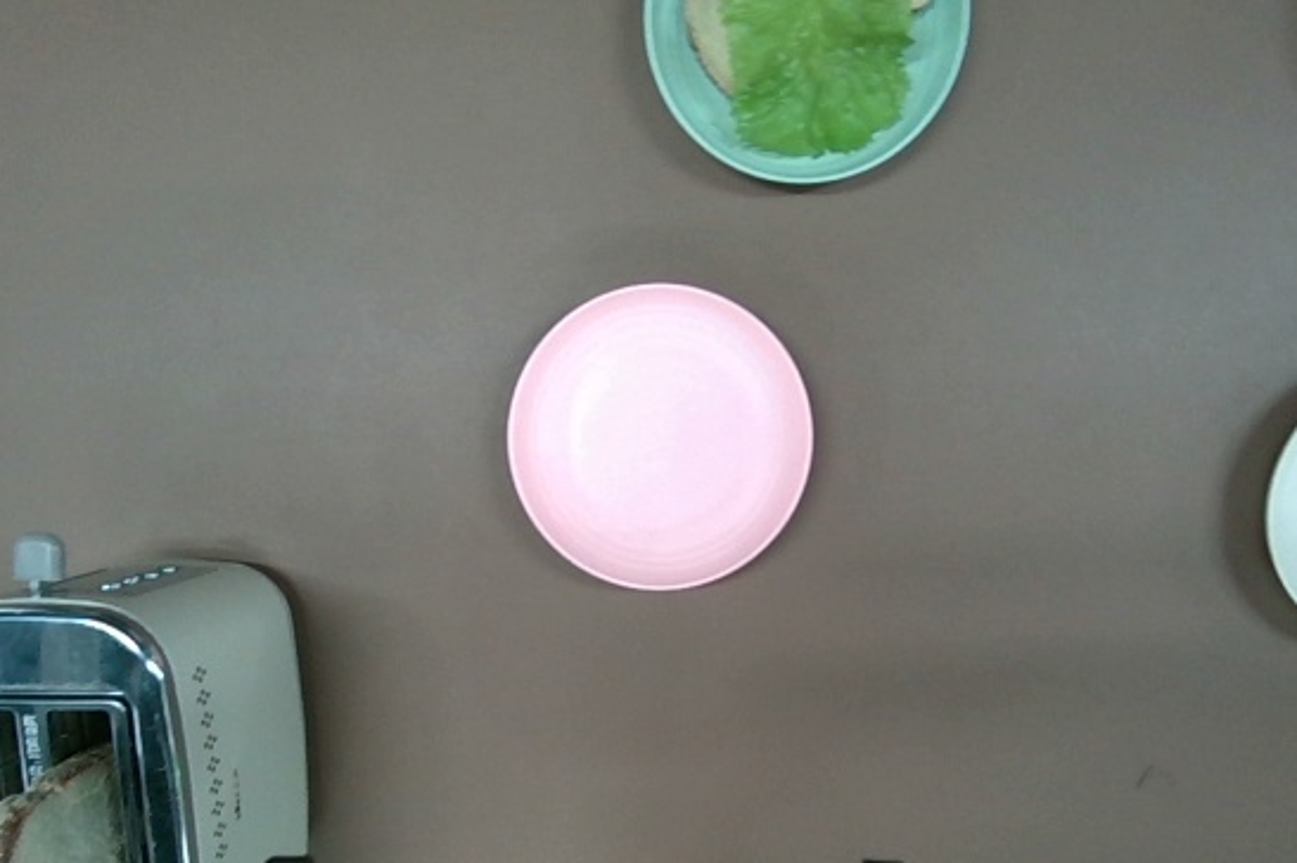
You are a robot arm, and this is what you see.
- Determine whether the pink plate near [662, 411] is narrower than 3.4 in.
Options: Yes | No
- No
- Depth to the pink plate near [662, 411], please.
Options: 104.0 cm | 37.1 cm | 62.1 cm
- 62.1 cm
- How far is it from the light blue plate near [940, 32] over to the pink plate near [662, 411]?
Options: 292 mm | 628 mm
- 292 mm
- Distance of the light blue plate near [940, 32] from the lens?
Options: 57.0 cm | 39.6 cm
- 57.0 cm
